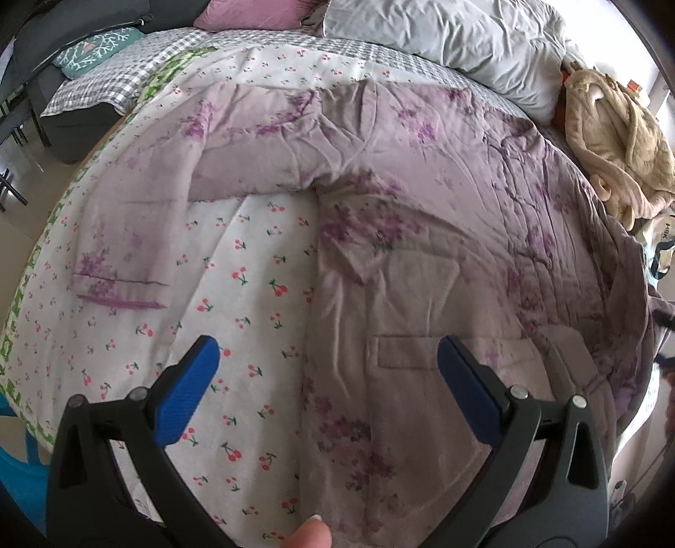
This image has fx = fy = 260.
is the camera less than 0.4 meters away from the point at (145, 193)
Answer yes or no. Yes.
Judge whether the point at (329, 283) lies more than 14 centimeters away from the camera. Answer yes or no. Yes.
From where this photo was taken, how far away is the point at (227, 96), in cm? It's roughly 25.0 centimeters from the lens.
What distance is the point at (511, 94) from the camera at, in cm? The camera is 46.8 centimeters from the point at (511, 94).
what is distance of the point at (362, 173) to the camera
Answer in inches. I'd estimate 9.2 inches.
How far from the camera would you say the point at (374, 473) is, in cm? It's about 12.5 centimeters away.
